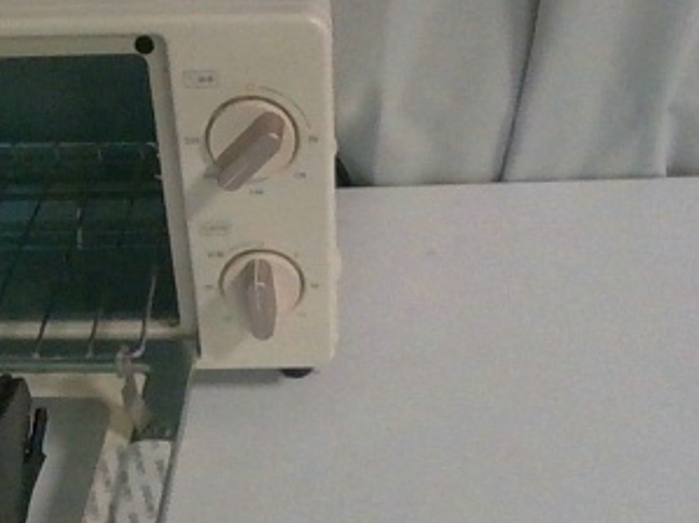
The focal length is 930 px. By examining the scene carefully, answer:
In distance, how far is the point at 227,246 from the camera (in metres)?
0.40

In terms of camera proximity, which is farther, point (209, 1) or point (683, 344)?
point (683, 344)

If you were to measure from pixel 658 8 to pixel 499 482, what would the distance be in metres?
0.29

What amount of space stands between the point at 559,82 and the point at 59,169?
12.09 inches

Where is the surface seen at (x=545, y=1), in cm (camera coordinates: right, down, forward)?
(11.4, -15.1, 53.5)

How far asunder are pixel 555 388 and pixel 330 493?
0.432 feet

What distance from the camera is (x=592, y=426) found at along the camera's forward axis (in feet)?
1.52

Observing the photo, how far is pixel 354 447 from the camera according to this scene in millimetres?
448

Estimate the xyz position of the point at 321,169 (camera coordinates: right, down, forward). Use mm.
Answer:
(-12, -38, 375)

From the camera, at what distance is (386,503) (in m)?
0.42

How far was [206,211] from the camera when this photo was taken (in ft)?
1.27

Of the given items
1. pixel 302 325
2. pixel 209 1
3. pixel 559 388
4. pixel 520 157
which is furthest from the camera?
pixel 520 157

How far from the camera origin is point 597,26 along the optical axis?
54.7cm

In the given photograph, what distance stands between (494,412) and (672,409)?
0.287ft

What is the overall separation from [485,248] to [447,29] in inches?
5.33

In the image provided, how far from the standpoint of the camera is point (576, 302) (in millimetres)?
539

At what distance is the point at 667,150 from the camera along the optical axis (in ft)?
2.06

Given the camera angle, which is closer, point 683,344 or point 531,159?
point 683,344

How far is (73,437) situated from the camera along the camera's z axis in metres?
0.43

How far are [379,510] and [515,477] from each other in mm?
65

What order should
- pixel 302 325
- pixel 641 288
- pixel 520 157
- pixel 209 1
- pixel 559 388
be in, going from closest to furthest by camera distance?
pixel 209 1, pixel 302 325, pixel 559 388, pixel 641 288, pixel 520 157

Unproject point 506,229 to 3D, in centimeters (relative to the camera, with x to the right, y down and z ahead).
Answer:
(9.8, -2.1, 59.5)
